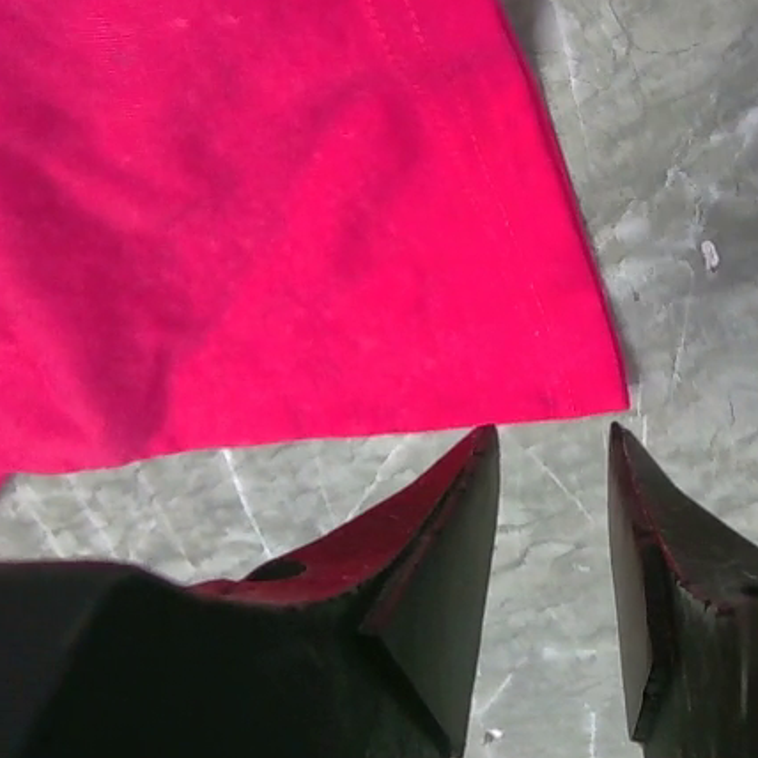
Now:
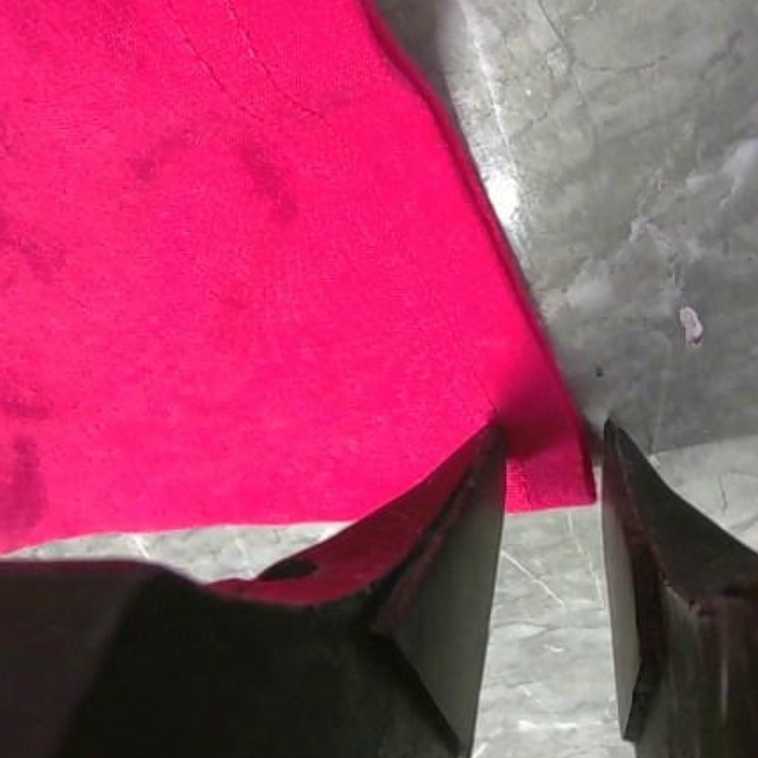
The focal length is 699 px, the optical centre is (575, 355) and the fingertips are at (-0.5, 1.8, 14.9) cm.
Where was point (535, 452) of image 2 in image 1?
[581, 369]
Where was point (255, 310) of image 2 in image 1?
[370, 241]
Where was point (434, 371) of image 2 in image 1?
[505, 294]
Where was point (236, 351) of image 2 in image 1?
[348, 276]
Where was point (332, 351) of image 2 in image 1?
[425, 277]
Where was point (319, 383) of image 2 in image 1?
[410, 306]
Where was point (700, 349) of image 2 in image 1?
[716, 277]
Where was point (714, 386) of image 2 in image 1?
[727, 310]
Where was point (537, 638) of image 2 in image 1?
[567, 556]
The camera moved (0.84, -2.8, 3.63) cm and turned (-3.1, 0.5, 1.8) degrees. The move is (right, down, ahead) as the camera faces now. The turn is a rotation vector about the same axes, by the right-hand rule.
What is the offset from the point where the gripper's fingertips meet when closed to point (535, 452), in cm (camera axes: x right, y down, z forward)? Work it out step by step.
Match in image 1: (581, 369)
Lens distortion: small
Without the rotation = (581, 369) rotated by (3.1, -0.5, -1.8) degrees = (575, 331)
Disparity in y = 331 − 452 = -121 px
Pixels from centre = 331 − 355 = -24 px
Depth = (focal length × move down − pixels from centre × move ahead) ÷ disparity = (699 × (-2.8) − (-24) × 3.63) ÷ (-121) = (-1957.2 − (-87.12)) ÷ (-121) = -1870.08 ÷ (-121) = 15.5 cm
Right of the camera = (x − centre x) × depth ÷ focal length = (535 − 575) × 15.5 ÷ 699 = -0.9 cm
Down from the camera = (y − centre y) × depth ÷ focal length = (452 − 355) × 15.5 ÷ 699 = 2.2 cm
Offset = (right, down, depth) − fingertips = (-0.9, 2.2, 15.5) − (-0.5, 1.8, 14.9) = (-0.4, 0.4, 0.6) cm
Between the fingers? yes
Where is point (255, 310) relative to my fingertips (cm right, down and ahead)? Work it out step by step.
Match in image 1: (370, 241)
Lens distortion: small
Without the rotation = (370, 241) rotated by (3.1, -0.5, -1.8) degrees = (357, 208)
Disparity in x = 357 − 255 = 102 px
Pixels from centre = 357 − 575 = -218 px
Depth = (focal length × move right − pixels from centre × move ahead) ÷ disparity = (699 × 0.84 − (-218) × 3.63) ÷ 102 = (587.16 − (-791.34)) ÷ 102 = 1378.5 ÷ 102 = 13.5 cm
Right of the camera = (x − centre x) × depth ÷ focal length = (255 − 575) × 13.5 ÷ 699 = -6.2 cm
Down from the camera = (y − centre y) × depth ÷ focal length = (310 − 355) × 13.5 ÷ 699 = -0.9 cm
Offset = (right, down, depth) − fingertips = (-6.2, -0.9, 13.5) − (-0.5, 1.8, 14.9) = (-5.7, -2.7, -1.4) cm
Between the fingers? no
